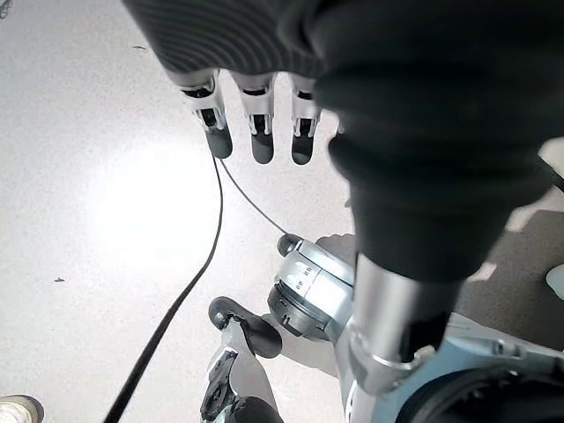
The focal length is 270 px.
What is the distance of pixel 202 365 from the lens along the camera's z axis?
2.000ft

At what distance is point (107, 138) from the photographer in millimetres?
584

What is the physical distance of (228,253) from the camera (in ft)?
1.993

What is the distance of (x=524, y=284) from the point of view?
0.701m

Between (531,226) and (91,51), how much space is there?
44.22 inches

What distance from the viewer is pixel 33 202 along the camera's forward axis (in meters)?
0.580

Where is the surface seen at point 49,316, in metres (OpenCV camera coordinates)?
(-0.485, 0.183, 0.584)

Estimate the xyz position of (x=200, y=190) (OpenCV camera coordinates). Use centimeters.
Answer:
(-16.8, -9.1, 59.7)

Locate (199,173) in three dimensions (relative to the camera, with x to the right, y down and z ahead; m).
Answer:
(-0.169, -0.130, 0.596)

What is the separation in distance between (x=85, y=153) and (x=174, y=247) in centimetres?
27.1

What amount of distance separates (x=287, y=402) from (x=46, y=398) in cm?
54.6

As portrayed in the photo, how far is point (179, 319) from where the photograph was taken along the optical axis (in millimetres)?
602

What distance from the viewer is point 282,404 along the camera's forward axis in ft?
2.254

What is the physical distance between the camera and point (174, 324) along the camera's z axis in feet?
1.973

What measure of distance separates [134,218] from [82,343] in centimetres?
29.4

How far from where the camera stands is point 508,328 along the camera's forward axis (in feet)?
2.310

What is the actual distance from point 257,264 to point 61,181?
0.455m

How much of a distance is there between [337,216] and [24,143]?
69.4cm
